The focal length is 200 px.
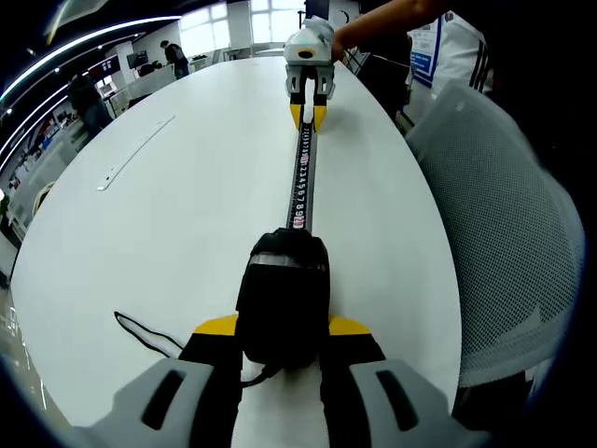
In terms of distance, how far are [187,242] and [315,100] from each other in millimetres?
297

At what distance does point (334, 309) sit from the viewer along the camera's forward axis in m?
0.159

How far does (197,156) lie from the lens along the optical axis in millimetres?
288

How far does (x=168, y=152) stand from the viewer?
0.304 metres

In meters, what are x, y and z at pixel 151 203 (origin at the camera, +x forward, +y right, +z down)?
(0.229, -0.202, -0.039)

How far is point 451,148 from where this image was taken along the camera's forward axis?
23.5 cm

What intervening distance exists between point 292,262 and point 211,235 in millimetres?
137

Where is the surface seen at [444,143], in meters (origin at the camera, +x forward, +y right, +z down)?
(0.250, 0.270, -0.155)

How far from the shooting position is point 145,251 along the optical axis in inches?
7.31

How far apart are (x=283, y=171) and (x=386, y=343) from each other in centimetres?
23.7

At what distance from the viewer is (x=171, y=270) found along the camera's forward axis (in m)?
0.175

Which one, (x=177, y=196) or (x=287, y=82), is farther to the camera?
(x=287, y=82)

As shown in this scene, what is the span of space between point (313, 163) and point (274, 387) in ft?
0.876

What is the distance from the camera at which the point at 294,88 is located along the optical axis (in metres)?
0.284

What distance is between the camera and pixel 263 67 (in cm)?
84.1

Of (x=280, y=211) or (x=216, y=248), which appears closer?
(x=216, y=248)

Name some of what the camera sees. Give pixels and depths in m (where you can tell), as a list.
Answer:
- grey mesh chair (503, 234)
- black tape measure case (283, 294): 0.088 m
- white power strip (135, 148): 0.334 m
